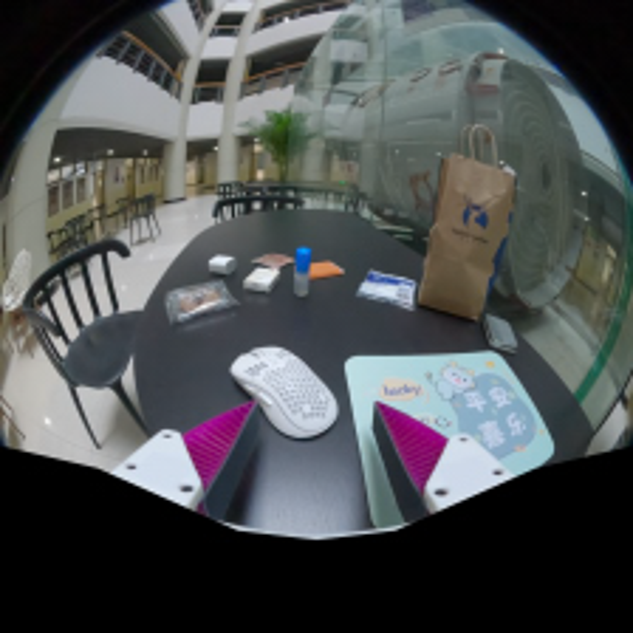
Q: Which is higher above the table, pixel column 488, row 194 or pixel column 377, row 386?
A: Pixel column 488, row 194
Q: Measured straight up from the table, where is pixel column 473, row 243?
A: 14.3 cm
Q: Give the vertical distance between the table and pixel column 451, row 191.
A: 21.7 cm
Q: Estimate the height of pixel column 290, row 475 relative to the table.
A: 0.0 cm
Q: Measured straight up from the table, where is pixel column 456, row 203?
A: 19.8 cm
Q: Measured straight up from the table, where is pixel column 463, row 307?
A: 2.4 cm
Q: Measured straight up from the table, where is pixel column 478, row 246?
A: 14.2 cm
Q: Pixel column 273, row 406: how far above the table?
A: 1.9 cm
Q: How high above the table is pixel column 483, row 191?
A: 23.5 cm
